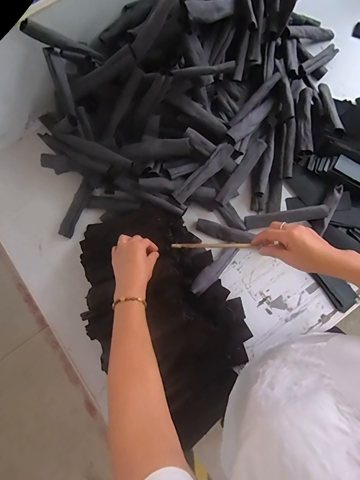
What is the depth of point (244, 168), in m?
0.645
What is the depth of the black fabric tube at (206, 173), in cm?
63.8
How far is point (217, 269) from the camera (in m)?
0.592
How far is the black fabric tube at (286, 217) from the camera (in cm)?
65.2
